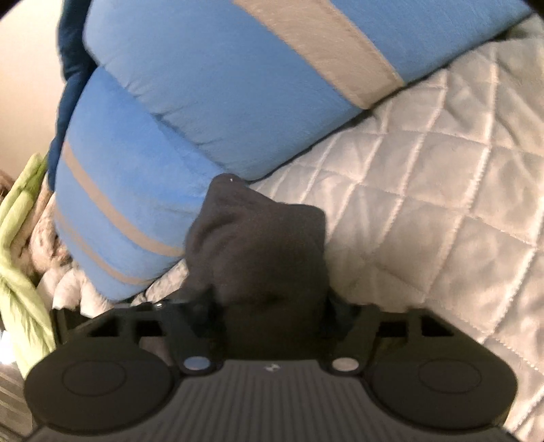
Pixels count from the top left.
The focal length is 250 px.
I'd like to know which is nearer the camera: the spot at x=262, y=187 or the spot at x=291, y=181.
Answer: the spot at x=291, y=181
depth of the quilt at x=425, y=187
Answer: 12.1cm
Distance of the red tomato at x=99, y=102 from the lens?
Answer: I can't spot any red tomato.
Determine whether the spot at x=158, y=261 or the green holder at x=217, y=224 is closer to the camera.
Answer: I can't tell, because I don't see any green holder.
